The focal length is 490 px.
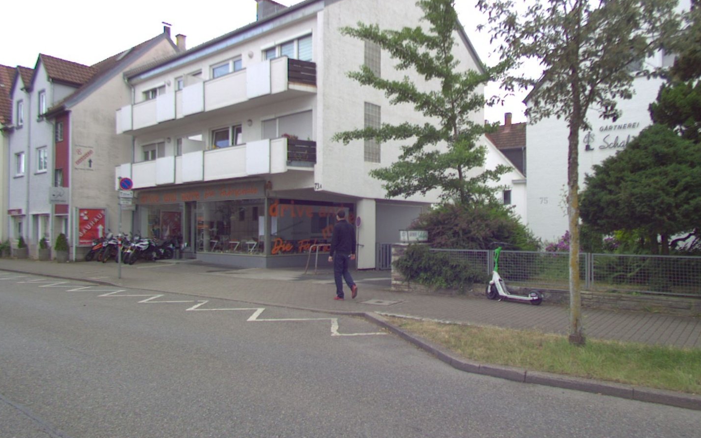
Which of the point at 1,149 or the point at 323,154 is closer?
the point at 323,154

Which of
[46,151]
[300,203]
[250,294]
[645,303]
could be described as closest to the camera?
[645,303]

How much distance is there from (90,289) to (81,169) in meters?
12.7

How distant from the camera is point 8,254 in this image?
30.0m

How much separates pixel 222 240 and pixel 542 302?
19.7 meters

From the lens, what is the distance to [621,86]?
5718mm

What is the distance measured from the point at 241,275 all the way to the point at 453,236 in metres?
7.93

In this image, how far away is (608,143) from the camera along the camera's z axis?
17.4 metres

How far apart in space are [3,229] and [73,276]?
16.5 metres

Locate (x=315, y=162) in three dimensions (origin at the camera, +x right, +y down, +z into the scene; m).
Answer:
(-1.17, -1.92, 17.08)

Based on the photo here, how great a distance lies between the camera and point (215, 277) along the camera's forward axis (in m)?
16.0

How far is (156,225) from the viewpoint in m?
27.0

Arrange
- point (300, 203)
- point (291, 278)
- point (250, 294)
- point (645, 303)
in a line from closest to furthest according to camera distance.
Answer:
point (645, 303) → point (250, 294) → point (291, 278) → point (300, 203)

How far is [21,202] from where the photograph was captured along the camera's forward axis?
2900cm

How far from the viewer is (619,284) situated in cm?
1212

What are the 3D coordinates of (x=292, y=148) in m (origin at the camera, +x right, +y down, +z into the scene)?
(-1.97, -2.33, 16.78)

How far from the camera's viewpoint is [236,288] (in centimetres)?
1307

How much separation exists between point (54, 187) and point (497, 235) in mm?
23497

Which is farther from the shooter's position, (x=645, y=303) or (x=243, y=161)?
(x=243, y=161)

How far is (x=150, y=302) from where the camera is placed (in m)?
11.3

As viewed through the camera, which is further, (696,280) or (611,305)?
(696,280)

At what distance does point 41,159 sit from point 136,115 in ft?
25.0

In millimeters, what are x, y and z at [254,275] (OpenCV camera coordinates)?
(-3062, 1793, 16047)
